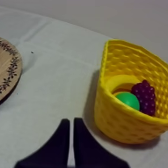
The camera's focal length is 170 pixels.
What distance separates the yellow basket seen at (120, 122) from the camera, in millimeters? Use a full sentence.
The yellow basket seen at (120, 122) sits 266 mm from the camera.

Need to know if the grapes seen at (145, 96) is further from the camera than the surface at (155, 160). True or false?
True.

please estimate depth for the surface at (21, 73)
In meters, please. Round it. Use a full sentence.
The range from the camera to the surface at (21, 73) is 0.37 m.

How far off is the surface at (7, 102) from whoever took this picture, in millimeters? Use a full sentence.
Relative to the camera, the surface at (7, 102) sits at a depth of 308 mm.

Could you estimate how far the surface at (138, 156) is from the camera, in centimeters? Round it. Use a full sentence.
From the viewpoint of this photo, the surface at (138, 156) is 30 cm away.

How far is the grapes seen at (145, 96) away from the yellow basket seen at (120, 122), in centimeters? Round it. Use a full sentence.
distance from the grapes seen at (145, 96) to the yellow basket seen at (120, 122) is roughly 12 cm

